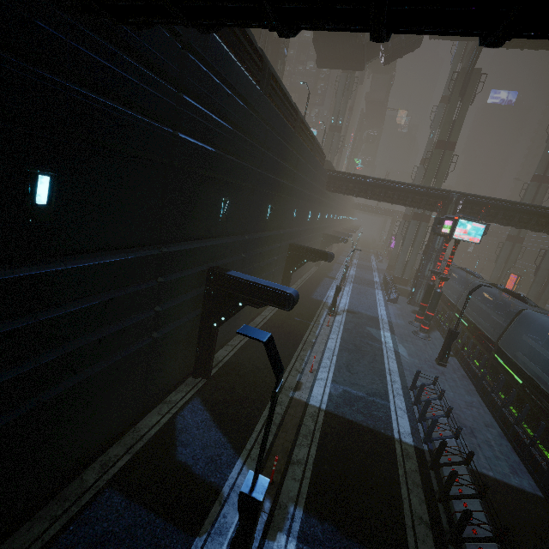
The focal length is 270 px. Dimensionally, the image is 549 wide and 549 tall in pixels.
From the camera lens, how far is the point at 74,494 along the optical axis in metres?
6.82

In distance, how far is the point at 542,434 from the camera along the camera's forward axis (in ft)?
40.7

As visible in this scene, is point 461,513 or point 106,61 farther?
point 461,513

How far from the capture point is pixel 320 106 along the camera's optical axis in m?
65.2

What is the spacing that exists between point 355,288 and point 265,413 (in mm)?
24038

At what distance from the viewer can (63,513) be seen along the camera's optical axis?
6422 mm

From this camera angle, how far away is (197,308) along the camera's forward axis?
10.7m

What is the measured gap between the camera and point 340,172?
29.4 m

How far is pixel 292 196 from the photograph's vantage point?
62.0 feet

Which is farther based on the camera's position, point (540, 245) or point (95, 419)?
point (540, 245)

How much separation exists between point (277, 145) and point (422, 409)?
45.8 ft

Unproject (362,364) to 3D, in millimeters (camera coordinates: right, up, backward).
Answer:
(5065, -5164, -15812)

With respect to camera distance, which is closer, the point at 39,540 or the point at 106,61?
the point at 106,61

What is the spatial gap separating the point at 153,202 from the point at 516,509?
579 inches

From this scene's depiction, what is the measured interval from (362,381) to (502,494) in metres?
6.11

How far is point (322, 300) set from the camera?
25422 mm

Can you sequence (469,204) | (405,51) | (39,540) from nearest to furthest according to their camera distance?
(39,540), (469,204), (405,51)

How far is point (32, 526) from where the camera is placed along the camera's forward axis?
6.09 m

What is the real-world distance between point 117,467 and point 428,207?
30706 mm

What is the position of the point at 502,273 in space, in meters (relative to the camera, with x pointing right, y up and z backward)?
(36.25, 0.20, -43.69)

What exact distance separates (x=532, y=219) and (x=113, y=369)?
3375cm

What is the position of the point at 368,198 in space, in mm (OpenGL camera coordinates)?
(10121, 8180, -29578)

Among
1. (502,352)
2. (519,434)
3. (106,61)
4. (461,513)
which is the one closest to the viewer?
(106,61)
